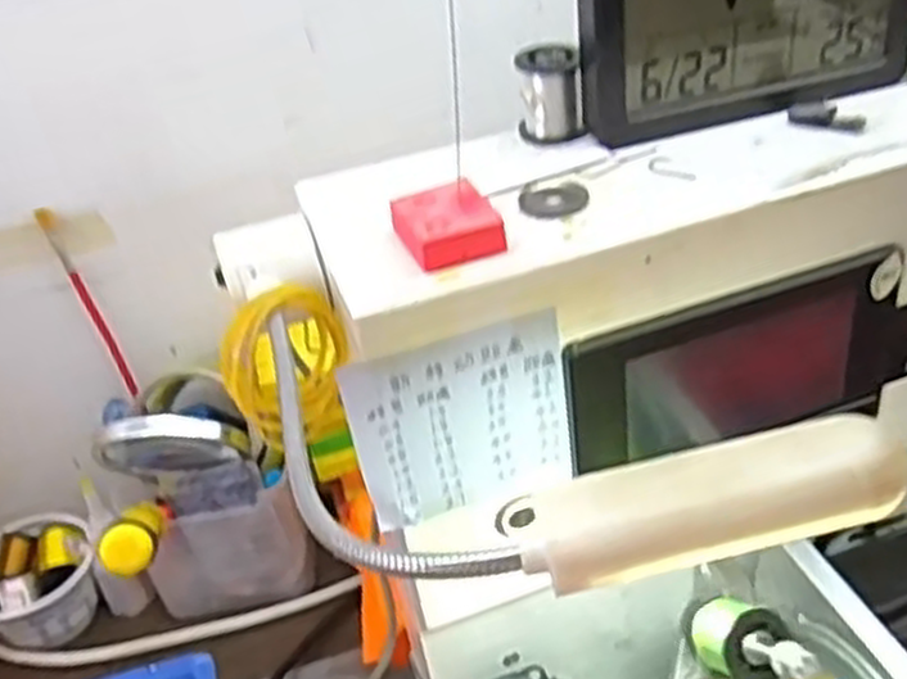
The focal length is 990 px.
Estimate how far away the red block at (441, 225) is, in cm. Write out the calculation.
Edge pixels: (401, 244), (496, 209)
Physical size ≈ 3.3 cm
Apparent size = √((496 - 401)² + (244 - 209)²) = 101 px
Distance from the camera = focal length × physical size / apparent size = 990 × 3.3 / 101 = 32.3 cm
